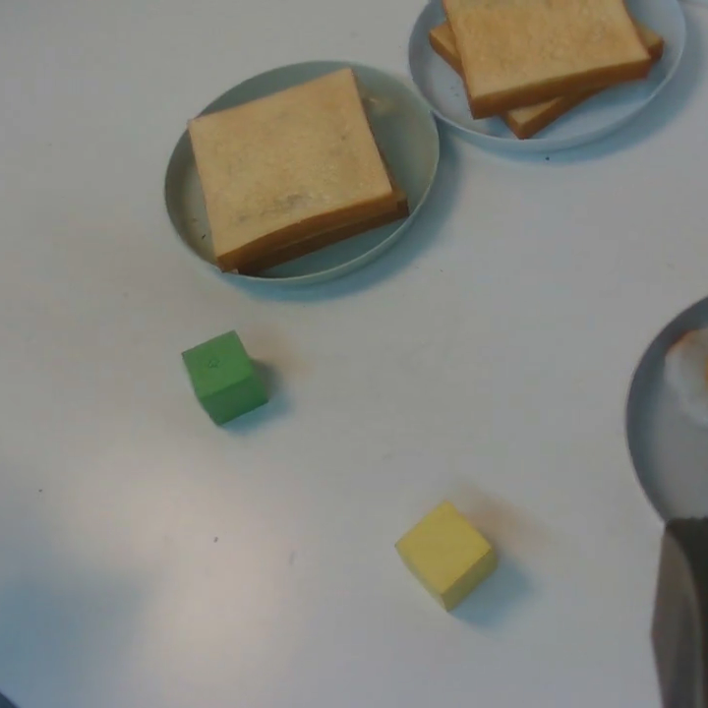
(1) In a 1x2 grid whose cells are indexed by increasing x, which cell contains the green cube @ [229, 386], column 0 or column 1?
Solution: column 0
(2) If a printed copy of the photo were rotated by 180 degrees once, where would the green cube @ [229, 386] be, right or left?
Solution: right
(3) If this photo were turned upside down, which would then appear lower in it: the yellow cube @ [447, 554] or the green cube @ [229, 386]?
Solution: the green cube
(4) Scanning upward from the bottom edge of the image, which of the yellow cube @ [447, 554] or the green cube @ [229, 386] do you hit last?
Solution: the green cube
